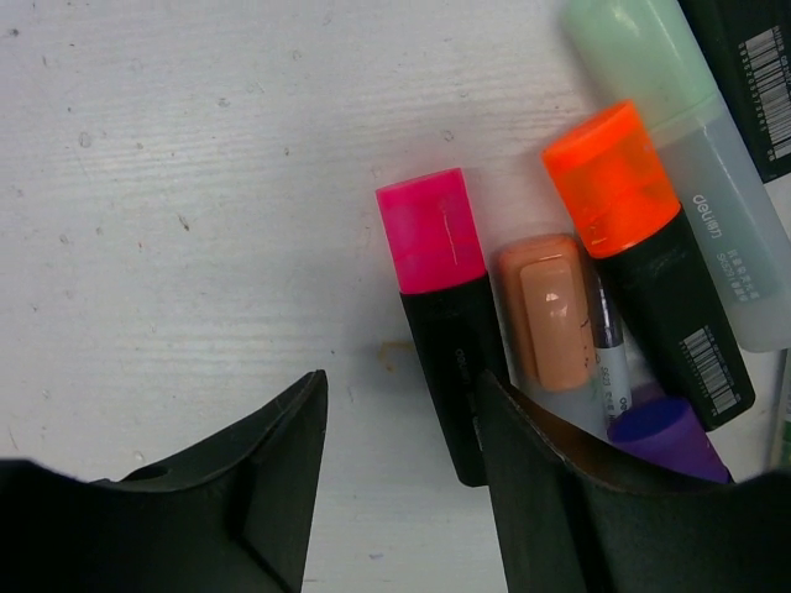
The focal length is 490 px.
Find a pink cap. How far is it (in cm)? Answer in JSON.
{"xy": [427, 215], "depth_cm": 13.5}
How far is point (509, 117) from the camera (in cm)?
14.4
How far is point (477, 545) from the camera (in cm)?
18.7
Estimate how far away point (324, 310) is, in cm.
16.4
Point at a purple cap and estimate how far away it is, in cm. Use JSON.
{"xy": [663, 433], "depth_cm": 14.4}
